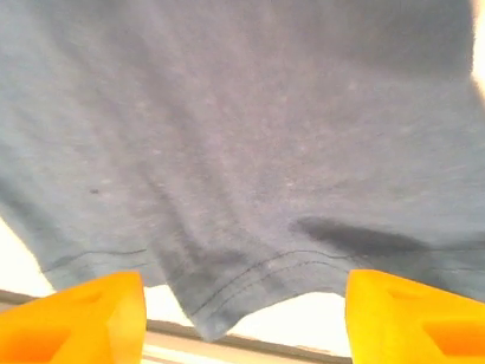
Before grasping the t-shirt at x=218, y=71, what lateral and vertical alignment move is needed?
0.008 m to the left / 0.020 m up

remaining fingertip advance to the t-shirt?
0.075 m

